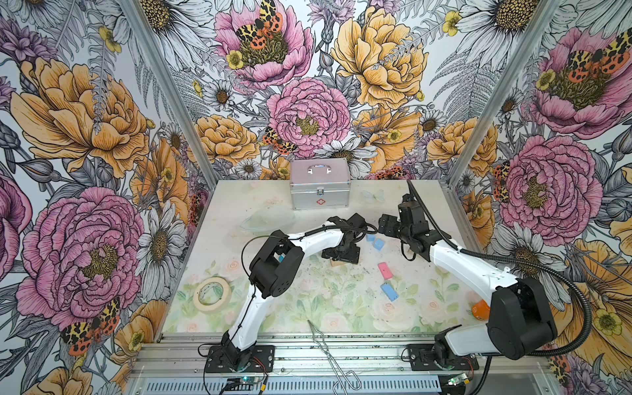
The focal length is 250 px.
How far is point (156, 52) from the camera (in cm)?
79.2
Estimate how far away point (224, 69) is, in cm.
86.5
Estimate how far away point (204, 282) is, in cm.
87.6
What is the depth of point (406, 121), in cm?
103.0
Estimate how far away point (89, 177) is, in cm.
59.8
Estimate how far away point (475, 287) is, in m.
0.515
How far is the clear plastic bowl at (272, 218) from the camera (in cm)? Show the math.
Physical span ≈ 23.6 cm
Edges: (245, 218), (299, 218)
Span in the image = 299 − 245 = 54 px
Depth = focal length × physical span ÷ span in the image = 250 × 23.6 ÷ 54 = 109.3 cm
